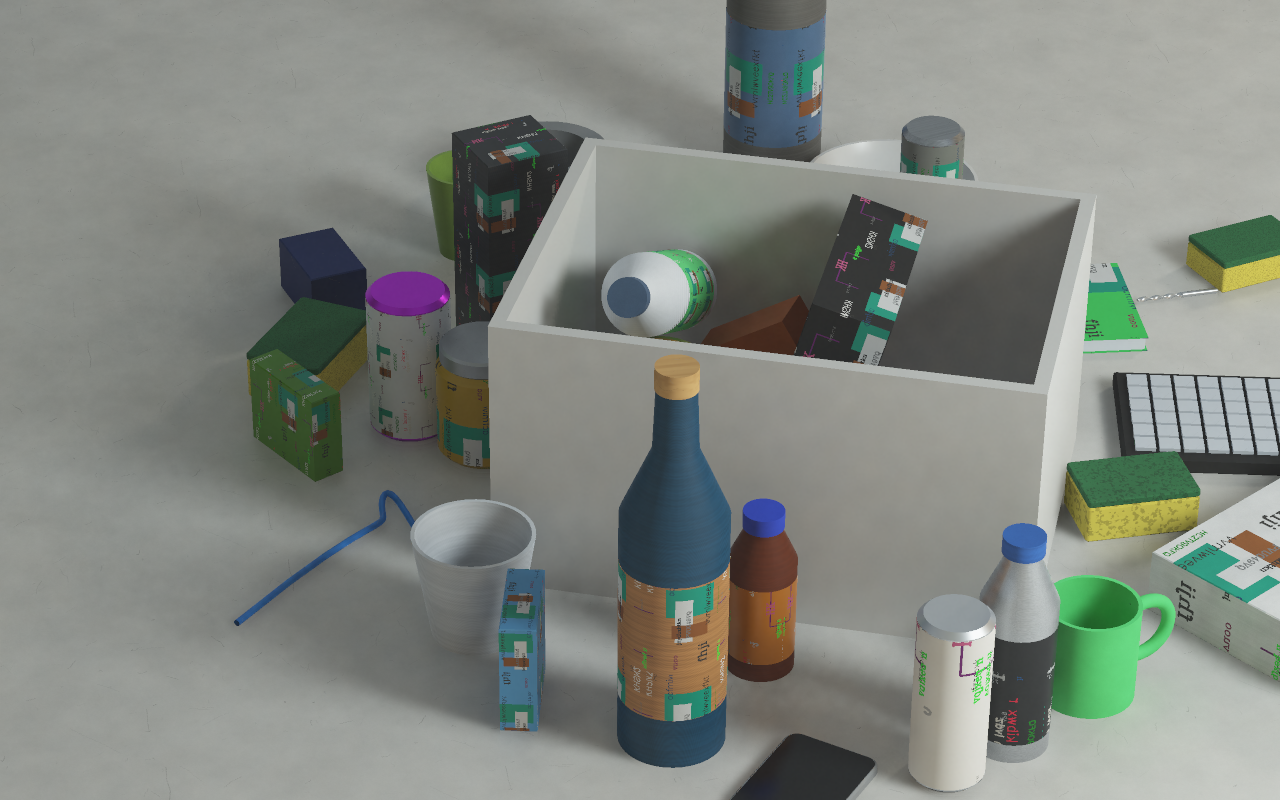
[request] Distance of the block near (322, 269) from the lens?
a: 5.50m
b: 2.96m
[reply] b: 2.96m
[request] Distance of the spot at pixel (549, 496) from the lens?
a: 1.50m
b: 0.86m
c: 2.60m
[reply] c: 2.60m
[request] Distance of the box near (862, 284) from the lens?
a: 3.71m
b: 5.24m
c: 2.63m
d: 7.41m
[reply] c: 2.63m
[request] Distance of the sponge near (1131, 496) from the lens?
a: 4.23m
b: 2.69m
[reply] b: 2.69m
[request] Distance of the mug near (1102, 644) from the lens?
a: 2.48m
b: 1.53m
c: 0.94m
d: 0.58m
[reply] a: 2.48m
